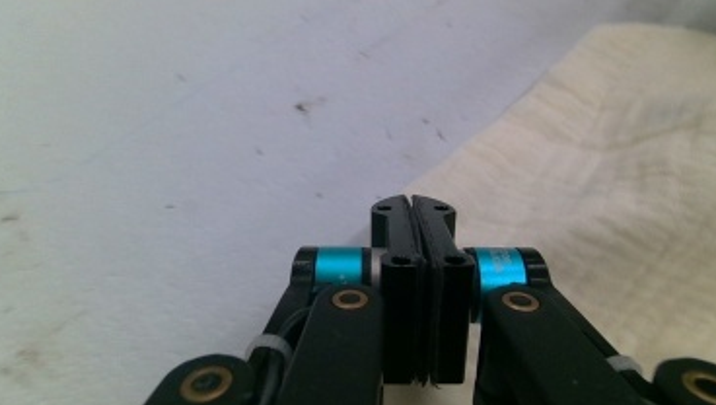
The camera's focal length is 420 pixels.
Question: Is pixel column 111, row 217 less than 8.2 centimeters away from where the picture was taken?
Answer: No.

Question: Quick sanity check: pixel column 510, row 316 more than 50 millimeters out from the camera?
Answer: Yes.

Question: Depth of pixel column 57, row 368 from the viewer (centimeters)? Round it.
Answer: About 13 centimeters.

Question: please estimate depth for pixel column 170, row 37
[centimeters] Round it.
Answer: About 20 centimeters.

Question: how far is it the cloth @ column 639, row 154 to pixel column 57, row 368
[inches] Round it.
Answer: About 8 inches.

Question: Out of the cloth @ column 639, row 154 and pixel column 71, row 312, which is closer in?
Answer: Pixel column 71, row 312.

